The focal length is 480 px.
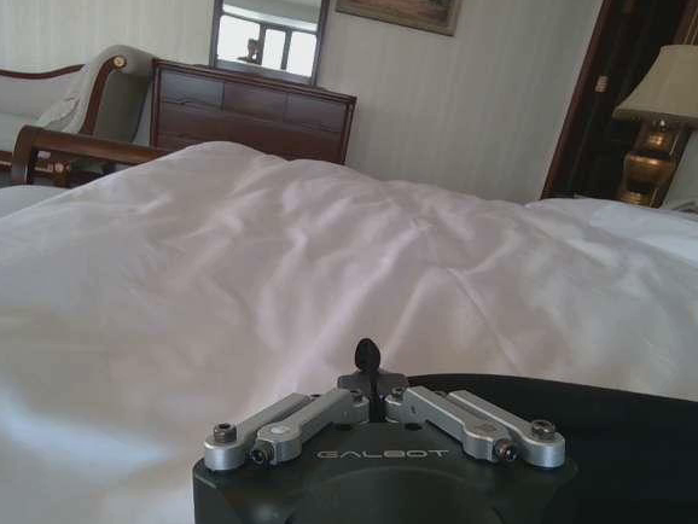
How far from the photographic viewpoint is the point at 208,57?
309.7cm

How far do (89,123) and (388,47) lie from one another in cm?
191.2

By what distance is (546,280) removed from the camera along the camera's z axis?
63.6 centimetres

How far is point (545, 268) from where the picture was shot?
2.302ft

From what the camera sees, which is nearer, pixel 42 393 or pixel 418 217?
pixel 42 393

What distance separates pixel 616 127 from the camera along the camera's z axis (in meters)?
3.32

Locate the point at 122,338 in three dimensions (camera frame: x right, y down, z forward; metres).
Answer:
(-0.146, 0.049, 0.302)

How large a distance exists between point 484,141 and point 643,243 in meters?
2.48

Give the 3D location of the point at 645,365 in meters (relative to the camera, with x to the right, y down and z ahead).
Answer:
(0.271, 0.095, 0.435)

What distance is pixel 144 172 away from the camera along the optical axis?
2.376 feet

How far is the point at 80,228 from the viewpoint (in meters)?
0.41

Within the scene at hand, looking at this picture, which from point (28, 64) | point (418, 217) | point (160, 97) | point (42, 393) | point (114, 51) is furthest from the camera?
point (28, 64)

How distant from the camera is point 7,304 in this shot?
28.6 centimetres

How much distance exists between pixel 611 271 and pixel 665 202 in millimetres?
2072

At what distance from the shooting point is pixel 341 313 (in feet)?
1.32

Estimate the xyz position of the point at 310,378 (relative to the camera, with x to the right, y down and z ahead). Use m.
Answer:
(-0.024, 0.072, 0.294)

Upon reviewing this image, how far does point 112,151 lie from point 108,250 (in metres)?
1.13

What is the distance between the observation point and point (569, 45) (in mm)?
3320

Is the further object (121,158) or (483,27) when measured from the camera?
(483,27)

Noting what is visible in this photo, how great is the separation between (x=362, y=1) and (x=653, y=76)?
179.6 centimetres

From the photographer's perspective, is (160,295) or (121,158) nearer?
(160,295)

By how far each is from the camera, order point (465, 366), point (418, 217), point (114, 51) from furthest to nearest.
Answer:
point (114, 51)
point (418, 217)
point (465, 366)

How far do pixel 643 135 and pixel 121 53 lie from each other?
2632mm
